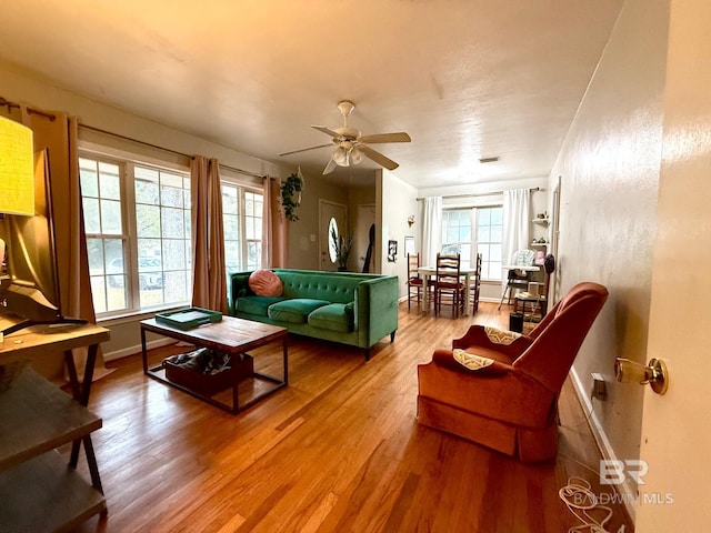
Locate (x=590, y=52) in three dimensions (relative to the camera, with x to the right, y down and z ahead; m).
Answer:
(1.59, -1.45, 2.00)

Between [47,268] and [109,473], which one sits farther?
[47,268]

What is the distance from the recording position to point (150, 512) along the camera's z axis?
4.22ft

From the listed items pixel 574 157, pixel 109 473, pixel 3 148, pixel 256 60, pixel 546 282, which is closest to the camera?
pixel 3 148

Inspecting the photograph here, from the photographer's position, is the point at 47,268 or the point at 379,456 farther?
the point at 47,268

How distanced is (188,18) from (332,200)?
14.7 feet

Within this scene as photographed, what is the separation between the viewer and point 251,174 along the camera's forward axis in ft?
14.3

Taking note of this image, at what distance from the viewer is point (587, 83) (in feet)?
7.75

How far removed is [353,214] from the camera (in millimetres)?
6691

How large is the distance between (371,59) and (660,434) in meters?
2.38

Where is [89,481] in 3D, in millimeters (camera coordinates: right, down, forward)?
(-1298, 1049, 1444)

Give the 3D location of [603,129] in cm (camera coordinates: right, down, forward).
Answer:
(164, -91, 195)

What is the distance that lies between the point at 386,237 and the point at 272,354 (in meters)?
2.94

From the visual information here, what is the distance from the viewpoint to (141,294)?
3.26 metres

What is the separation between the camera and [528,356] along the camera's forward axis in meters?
1.54

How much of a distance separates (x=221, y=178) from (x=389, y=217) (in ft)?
9.15

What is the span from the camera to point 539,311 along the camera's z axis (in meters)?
4.82

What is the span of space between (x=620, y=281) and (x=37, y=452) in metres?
2.59

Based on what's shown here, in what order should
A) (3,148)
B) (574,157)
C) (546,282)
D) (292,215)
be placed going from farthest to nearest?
(292,215), (546,282), (574,157), (3,148)

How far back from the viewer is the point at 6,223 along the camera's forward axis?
2.11 m

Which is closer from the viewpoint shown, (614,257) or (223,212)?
(614,257)

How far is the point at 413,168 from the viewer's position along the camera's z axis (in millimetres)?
5008

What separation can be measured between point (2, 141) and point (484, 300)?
6.71 metres
